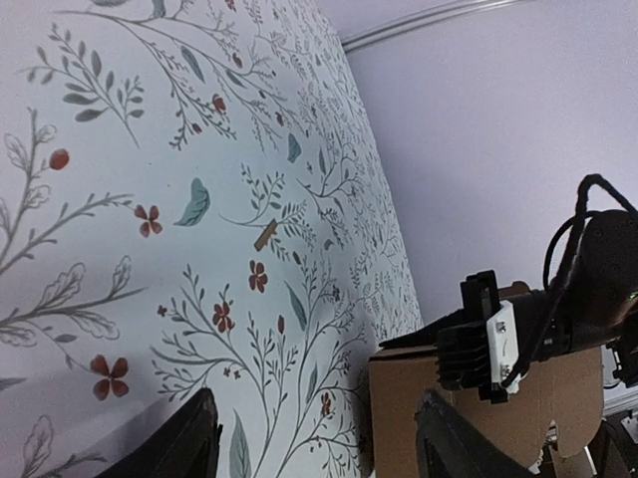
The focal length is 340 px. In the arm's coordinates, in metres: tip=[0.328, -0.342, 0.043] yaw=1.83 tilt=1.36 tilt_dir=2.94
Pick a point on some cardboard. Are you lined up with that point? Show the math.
Cardboard: pixel (561, 388)
Where the gripper would land if lowered straight down: (206, 409)
Error right in the picture ≈ 0.245 m
Error up in the picture ≈ 0.013 m
Picture right, in the arm's axes = (cos(yaw), sin(yaw)) = (cos(1.83), sin(1.83)) = (-0.256, 0.967)
Picture up, in the arm's axes = (-sin(yaw), cos(yaw)) = (-0.967, -0.256)
Move = error right * picture right + error up * picture up = 0.245 * (-0.256, 0.967) + 0.013 * (-0.967, -0.256) = (-0.075, 0.234) m
Goal = tip + move = (0.328, -0.342) + (-0.075, 0.234) = (0.253, -0.108) m
Distance to move = sqrt((-0.075)^2 + 0.234^2) = 0.246 m
Lined up (within 0.02 m)? 0.246 >= 0.02, so no
